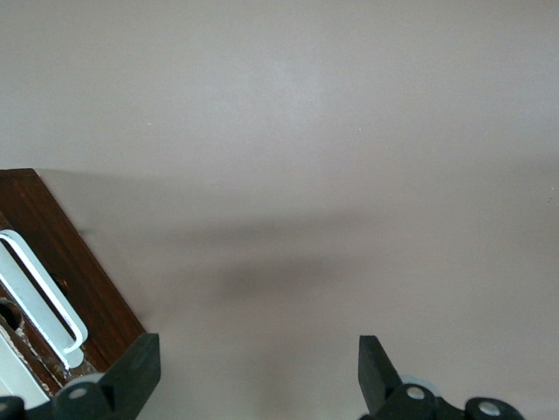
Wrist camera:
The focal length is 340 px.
lateral correction for the white handle near column 40, row 293 (inches; positive means right):
-11
fingers to the white handle near column 40, row 293 forward along the approach axis (inches):
10
